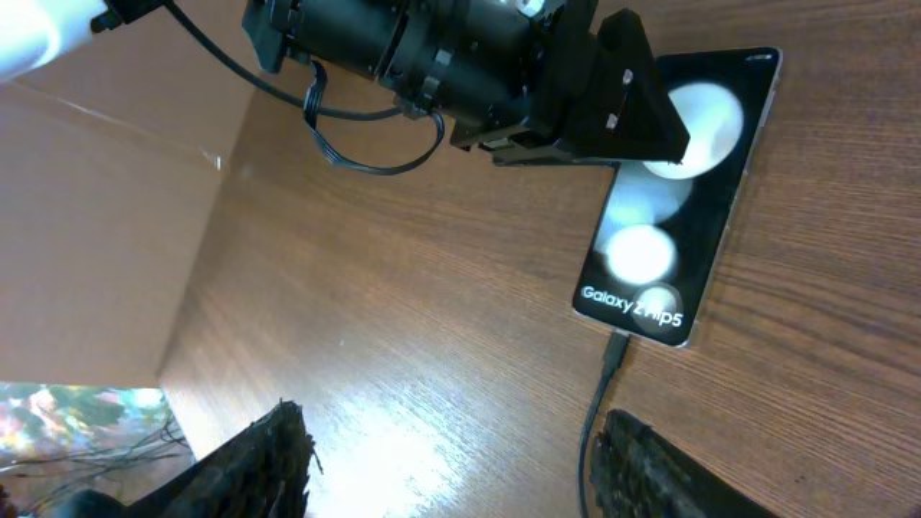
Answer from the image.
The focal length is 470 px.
### How far away is the phone @ (664, 223) from the hand's fingertips? Answer in a sentence.
The phone @ (664, 223) lies roughly 21.2 centimeters from the fingertips.

